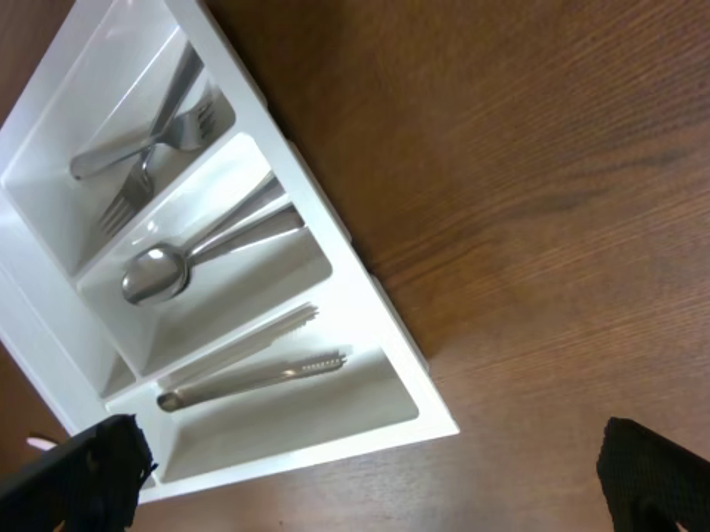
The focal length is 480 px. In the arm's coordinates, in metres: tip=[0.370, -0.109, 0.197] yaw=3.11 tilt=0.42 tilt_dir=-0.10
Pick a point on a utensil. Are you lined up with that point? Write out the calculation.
Utensil: pixel (219, 386)
Spot straight below the gripper: (521, 197)
Gap right in the image ≈ -0.238 m
Gap up in the image ≈ -0.201 m
Image right, in the arm's axes = (cos(yaw), sin(yaw)) = (cos(3.11), sin(3.11)) = (-1.000, 0.032)
Image up, in the arm's axes = (-sin(yaw), cos(yaw)) = (-0.032, -1.000)
Move = gap right × image right + gap up × image up = -0.238 × (-1.000, 0.032) + (-0.201) × (-0.032, -1.000) = (0.244, 0.193) m
Goal = tip + move = (0.370, -0.109) + (0.244, 0.193) = (0.614, 0.084) m
Length of the move = √(0.244² + 0.193²) = 0.311 m
Lined up (within 0.02 m)? 0.311 ≥ 0.02, so no
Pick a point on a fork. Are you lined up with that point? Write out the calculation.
Fork: pixel (187, 132)
Spot straight below the gripper: (521, 197)
Gap right in the image ≈ -0.227 m
Gap up in the image ≈ 0.024 m
Image right, in the arm's axes = (cos(yaw), sin(yaw)) = (cos(3.11), sin(3.11)) = (-1.000, 0.032)
Image up, in the arm's axes = (-sin(yaw), cos(yaw)) = (-0.032, -1.000)
Move = gap right × image right + gap up × image up = -0.227 × (-1.000, 0.032) + 0.024 × (-0.032, -1.000) = (0.226, -0.031) m
Goal = tip + move = (0.370, -0.109) + (0.226, -0.031) = (0.596, -0.140) m
Length of the move = √(0.226² + (-0.031)²) = 0.228 m
Lined up (within 0.02 m)? 0.228 ≥ 0.02, so no
